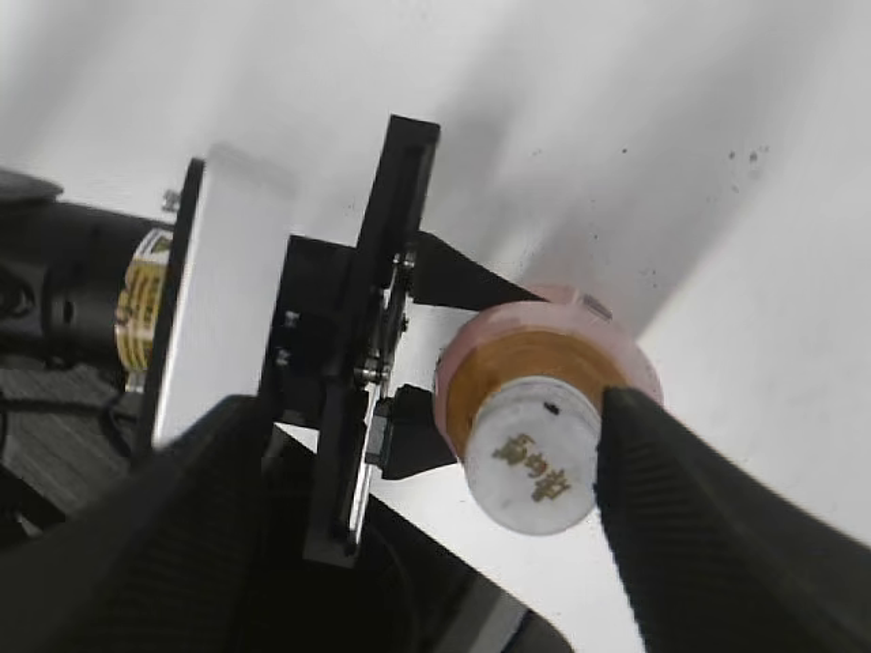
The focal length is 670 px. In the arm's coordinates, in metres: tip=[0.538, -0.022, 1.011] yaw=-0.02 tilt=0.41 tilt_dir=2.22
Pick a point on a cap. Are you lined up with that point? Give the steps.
Cap: at (534, 461)
Spot straight below the gripper: (479, 381)
Gap right in the picture ≈ 0.016 m
Gap up in the picture ≈ -0.008 m
Picture right, in the arm's axes = (cos(yaw), sin(yaw)) = (cos(-0.02), sin(-0.02)) = (1.000, -0.020)
Picture up, in the arm's axes = (-sin(yaw), cos(yaw)) = (0.020, 1.000)
Move = gap right · picture right + gap up · picture up = 0.016 · (1.000, -0.020) + (-0.008) · (0.020, 1.000) = (0.016, -0.008) m
Goal = tip + move = (0.538, -0.022) + (0.016, -0.008) = (0.554, -0.030) m
Length of the move = √(0.016² + (-0.008)²) = 0.018 m
Lined up (within 0.02 m)? 0.018 < 0.02, so yes
